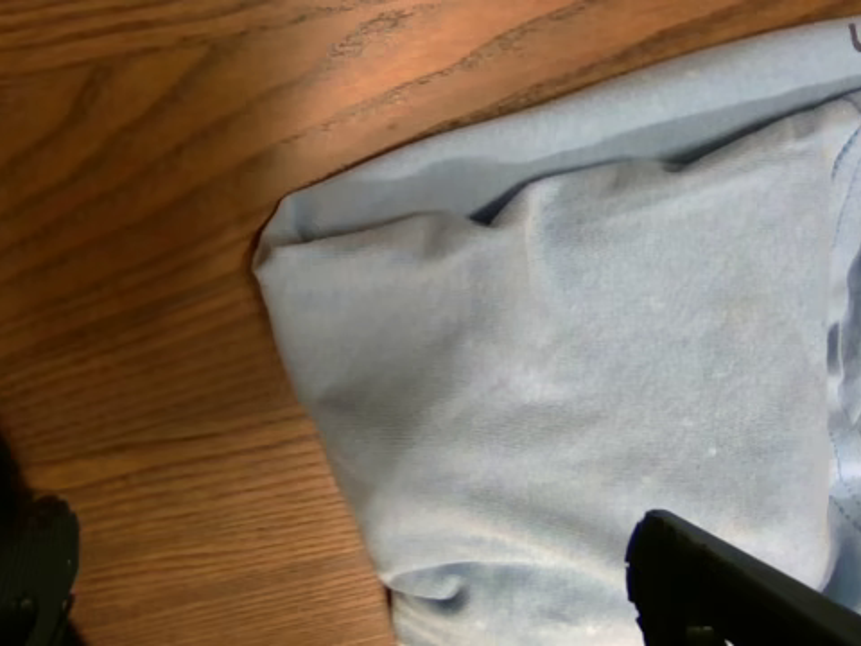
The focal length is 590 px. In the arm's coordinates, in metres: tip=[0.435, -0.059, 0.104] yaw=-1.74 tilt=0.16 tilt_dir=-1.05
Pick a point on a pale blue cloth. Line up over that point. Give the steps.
Pale blue cloth: at (596, 296)
Going straight down, the gripper lands at: (318, 322)
Offset right in the image ≈ 0.085 m
Offset up in the image ≈ 0.012 m
Image right, in the arm's axes = (cos(yaw), sin(yaw)) = (cos(-1.74), sin(-1.74)) = (-0.168, -0.986)
Image up, in the arm's axes = (-sin(yaw), cos(yaw)) = (0.986, -0.168)
Move = offset right · image right + offset up · image up = 0.085 · (-0.168, -0.986) + 0.012 · (0.986, -0.168) = (-0.002, -0.086) m
Goal = tip + move = (0.435, -0.059) + (-0.002, -0.086) = (0.433, -0.145) m
Length of the move = √((-0.002)² + (-0.086)²) = 0.086 m
Lined up before the move (within 0.02 m)? 0.086 ≥ 0.02, so no
